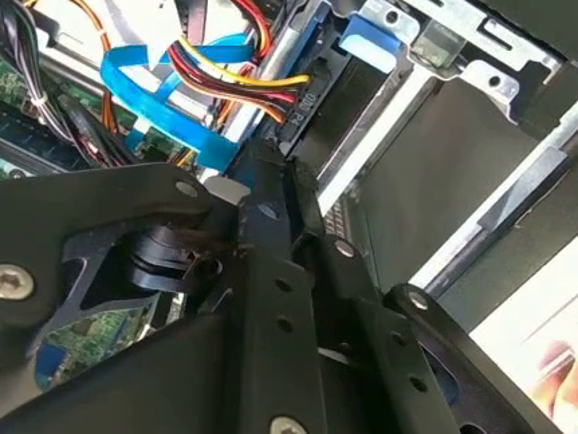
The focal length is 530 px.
Find the depth of the surface at column 205, row 277. I need it in centimetres.
The distance from the camera to the surface at column 205, row 277 is 11.2 centimeters.

Estimate depth: the surface at column 141, row 356. I need it in centimetres.
From the lens, the surface at column 141, row 356 is about 7.3 centimeters away.

Distance of the surface at column 503, row 356 from the lens in centimetres?
The surface at column 503, row 356 lies at roughly 43.7 centimeters from the camera.

Can you tell how far the surface at column 492, row 14 is from the camera in centimetres?
The camera is separated from the surface at column 492, row 14 by 13.9 centimeters.

